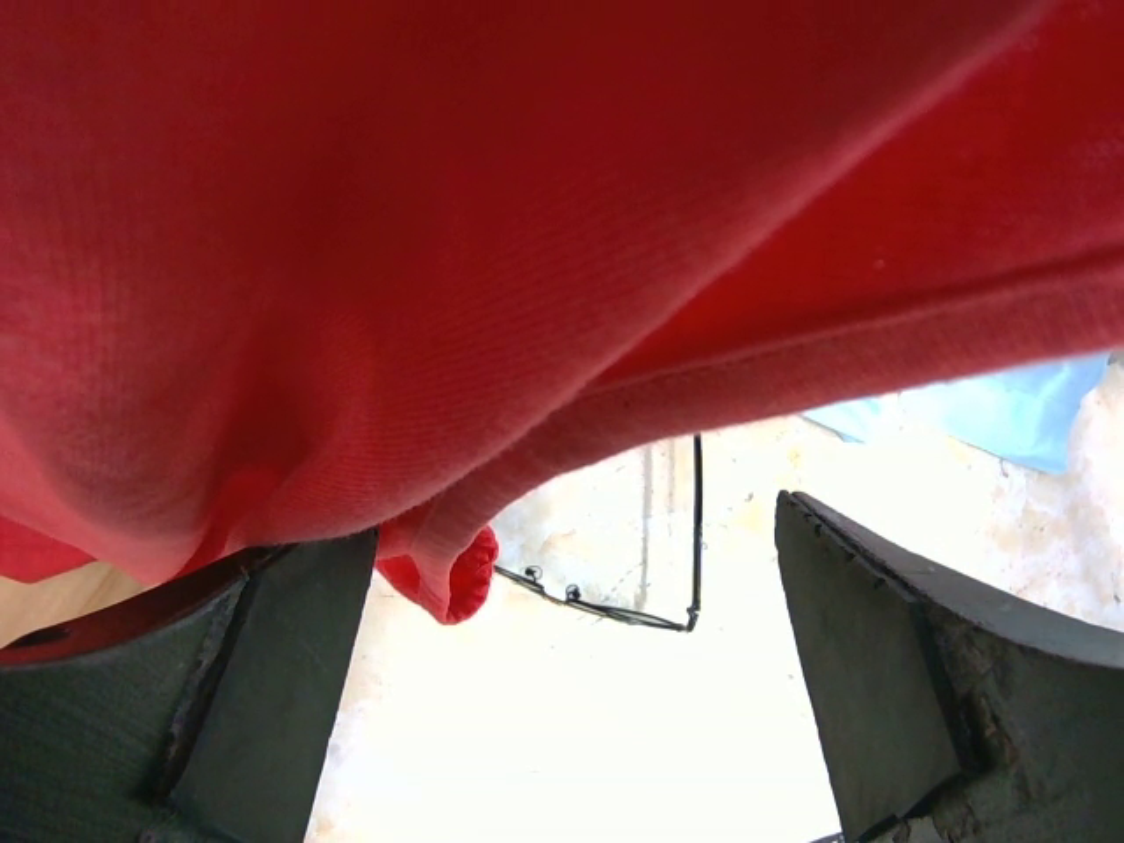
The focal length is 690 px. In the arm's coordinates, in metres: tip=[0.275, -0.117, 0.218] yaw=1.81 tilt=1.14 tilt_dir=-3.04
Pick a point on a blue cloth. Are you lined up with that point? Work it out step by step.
Blue cloth: pixel (1015, 413)
Where the gripper would land if it went straight down: (464, 561)
Error right in the image: about 0.370 m
Error up in the image: about 0.103 m
Image right, in the arm's axes = (cos(yaw), sin(yaw)) = (cos(1.81), sin(1.81)) = (-0.237, 0.972)
Image up, in the arm's axes = (-sin(yaw), cos(yaw)) = (-0.972, -0.237)
Move = error right * image right + error up * image up = 0.370 * (-0.237, 0.972) + 0.103 * (-0.972, -0.237) = (-0.188, 0.335) m
Goal = tip + move = (0.275, -0.117) + (-0.188, 0.335) = (0.087, 0.218) m
Distance to move = sqrt((-0.188)^2 + 0.335^2) = 0.384 m
Lined up (within 0.02 m)? 0.384 >= 0.02, so no
